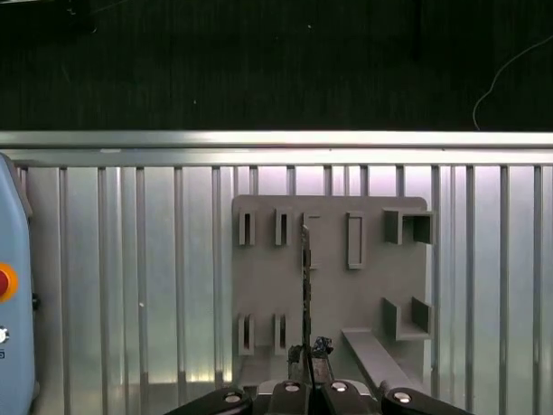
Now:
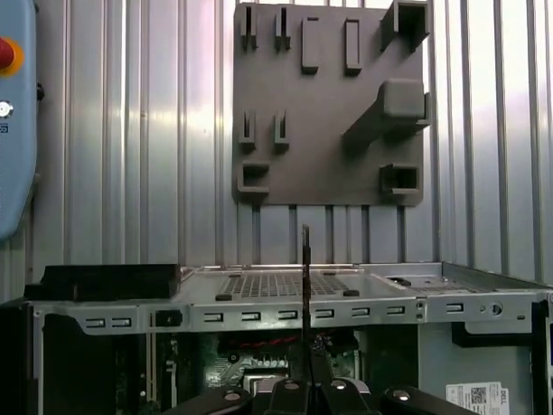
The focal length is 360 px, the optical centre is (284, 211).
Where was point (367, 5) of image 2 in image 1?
[370, 192]
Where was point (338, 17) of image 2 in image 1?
[340, 210]
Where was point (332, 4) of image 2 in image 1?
[334, 190]
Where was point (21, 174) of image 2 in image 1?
[19, 397]
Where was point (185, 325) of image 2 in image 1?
out of view
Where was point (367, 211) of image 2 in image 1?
hidden
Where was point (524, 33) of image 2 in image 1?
[531, 215]
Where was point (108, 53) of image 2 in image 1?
[104, 247]
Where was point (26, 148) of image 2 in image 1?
[24, 371]
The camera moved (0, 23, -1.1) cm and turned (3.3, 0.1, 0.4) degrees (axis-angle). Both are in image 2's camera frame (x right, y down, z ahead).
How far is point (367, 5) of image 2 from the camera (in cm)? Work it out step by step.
In image 1: (370, 192)
Lens distortion: small
With the camera's turn undone = (370, 192) rotated by (-3.3, -0.1, -0.4) degrees = (369, 212)
Parallax in y = 212 − 5 = 207 px
Pixels from centre = 212 − 211 = 1 px
Depth = (focal length × move down − pixels from centre × move ahead) / parallax = (360 × 23 − 1 × (-1.1)) / 207 = (8280 − (-1.1)) / 207 = 8281.1 / 207 = 40.0 cm
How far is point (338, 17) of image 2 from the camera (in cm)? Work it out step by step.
In image 1: (340, 210)
Lens distortion: small
With the camera's turn undone = (340, 210) rotated by (-3.3, -0.1, -0.4) degrees = (340, 230)
Parallax in y = 230 − 17 = 213 px
Pixels from centre = 230 − 211 = 19 px
Depth = (focal length × move down − pixels from centre × move ahead) / parallax = (360 × 23 − 19 × (-1.1)) / 213 = (8280 − (-20.9)) / 213 = 8300.9 / 213 = 39.0 cm
